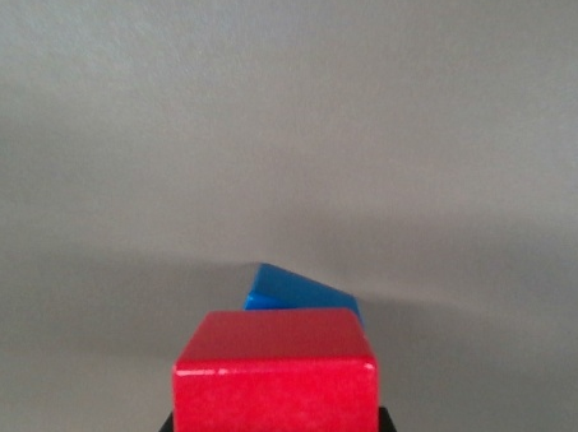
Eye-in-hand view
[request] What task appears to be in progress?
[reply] Handling or stacking coloured blocks
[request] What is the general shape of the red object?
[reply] A block with rounded edges
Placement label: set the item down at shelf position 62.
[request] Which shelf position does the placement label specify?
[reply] Position 62
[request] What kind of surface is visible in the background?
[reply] A plain, greyish surface
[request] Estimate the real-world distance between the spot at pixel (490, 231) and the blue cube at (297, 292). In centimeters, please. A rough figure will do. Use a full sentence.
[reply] Between the spot at pixel (490, 231) and the blue cube at (297, 292), the distance is 10 cm.
